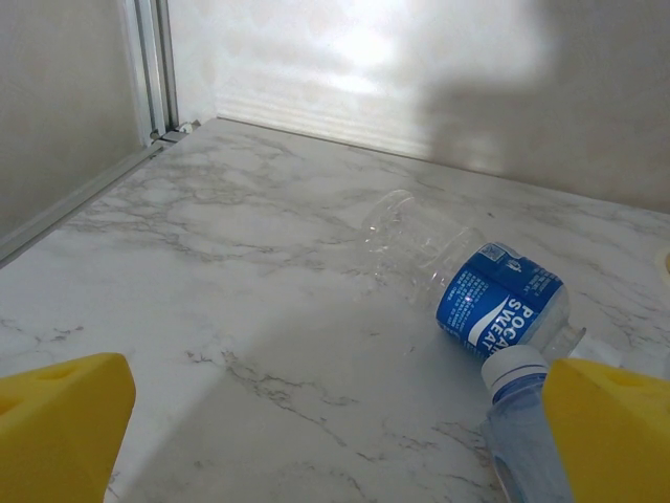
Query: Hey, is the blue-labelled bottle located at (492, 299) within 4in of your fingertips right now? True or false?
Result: False
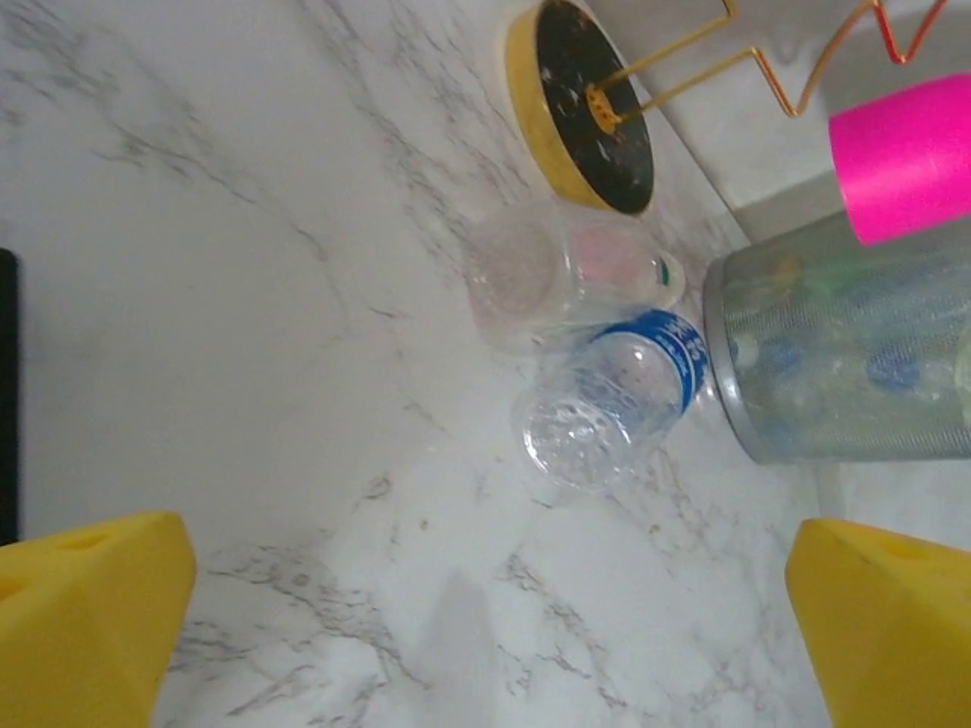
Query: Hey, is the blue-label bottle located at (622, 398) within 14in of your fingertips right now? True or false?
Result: True
